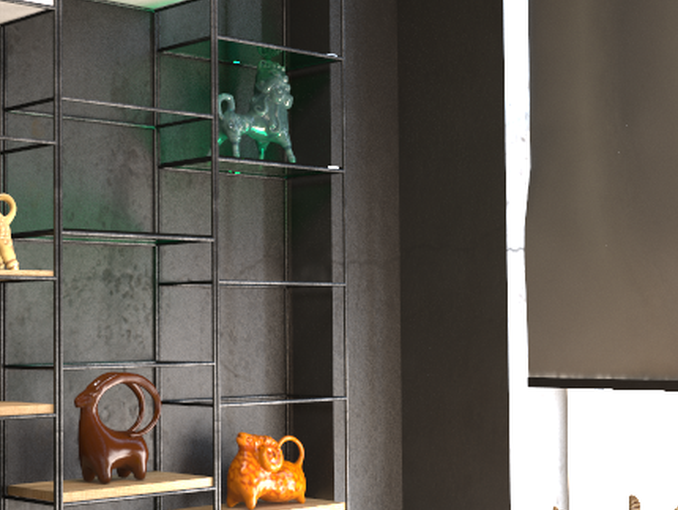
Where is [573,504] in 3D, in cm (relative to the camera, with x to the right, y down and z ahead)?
(72, 76, 426)

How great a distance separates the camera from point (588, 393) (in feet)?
14.0

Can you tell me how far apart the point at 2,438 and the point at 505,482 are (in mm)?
1458

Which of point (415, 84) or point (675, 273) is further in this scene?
point (415, 84)

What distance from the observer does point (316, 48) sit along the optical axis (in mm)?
4305

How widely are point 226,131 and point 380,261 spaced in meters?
0.70

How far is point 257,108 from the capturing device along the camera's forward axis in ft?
13.4

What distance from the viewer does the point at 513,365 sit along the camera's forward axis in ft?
13.5

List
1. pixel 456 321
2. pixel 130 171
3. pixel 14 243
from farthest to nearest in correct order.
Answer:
pixel 456 321, pixel 130 171, pixel 14 243

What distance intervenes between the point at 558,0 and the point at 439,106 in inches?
20.7

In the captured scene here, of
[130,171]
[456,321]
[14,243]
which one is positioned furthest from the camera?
[456,321]

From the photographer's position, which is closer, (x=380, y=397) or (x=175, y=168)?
(x=175, y=168)

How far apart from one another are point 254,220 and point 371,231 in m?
0.37

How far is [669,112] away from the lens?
12.2 feet

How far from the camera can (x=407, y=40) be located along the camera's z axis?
4.43m

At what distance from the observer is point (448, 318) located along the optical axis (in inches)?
168

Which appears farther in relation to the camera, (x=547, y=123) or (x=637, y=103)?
(x=547, y=123)

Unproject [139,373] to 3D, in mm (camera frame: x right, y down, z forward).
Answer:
(-563, 334, 3936)

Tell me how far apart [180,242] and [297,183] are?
579 millimetres

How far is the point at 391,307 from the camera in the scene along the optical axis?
14.4 feet

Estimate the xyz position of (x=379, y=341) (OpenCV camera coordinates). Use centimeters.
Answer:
(13, 27, 435)

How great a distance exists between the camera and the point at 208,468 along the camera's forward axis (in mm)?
4091

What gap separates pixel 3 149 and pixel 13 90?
0.53 feet
